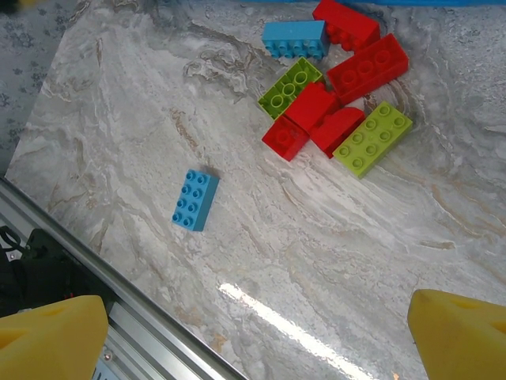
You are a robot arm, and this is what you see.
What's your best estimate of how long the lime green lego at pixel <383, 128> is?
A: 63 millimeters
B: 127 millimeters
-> A
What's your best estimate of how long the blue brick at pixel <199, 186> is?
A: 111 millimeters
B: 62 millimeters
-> B
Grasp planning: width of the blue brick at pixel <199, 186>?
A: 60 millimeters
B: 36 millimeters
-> B
